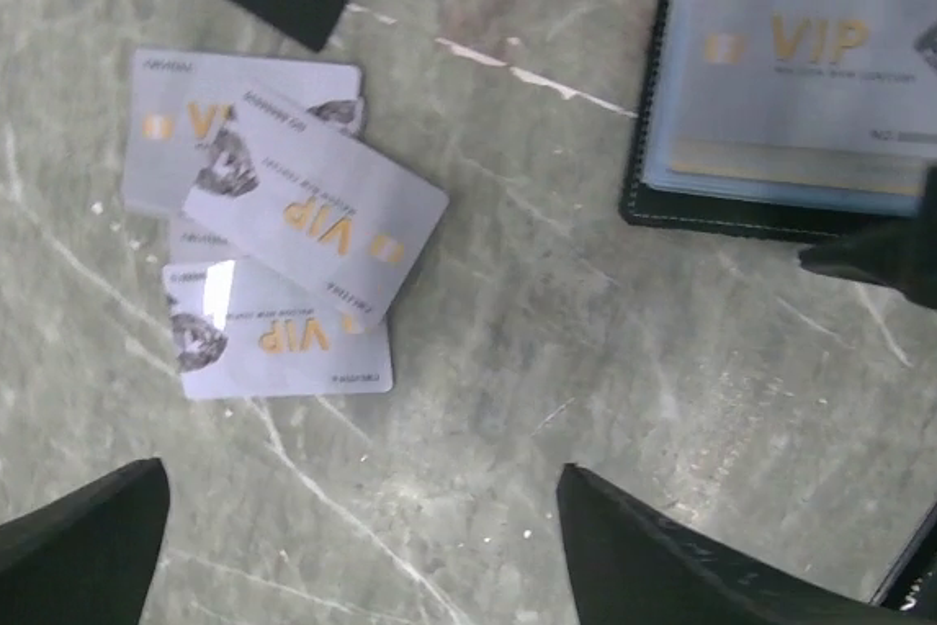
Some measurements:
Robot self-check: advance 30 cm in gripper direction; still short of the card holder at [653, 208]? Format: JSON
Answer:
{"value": false}
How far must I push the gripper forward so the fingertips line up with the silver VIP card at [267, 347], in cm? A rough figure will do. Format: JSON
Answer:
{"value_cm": 11}
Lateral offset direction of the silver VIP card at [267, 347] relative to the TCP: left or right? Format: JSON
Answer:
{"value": "left"}
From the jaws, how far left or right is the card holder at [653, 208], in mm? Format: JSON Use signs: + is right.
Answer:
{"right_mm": 93}
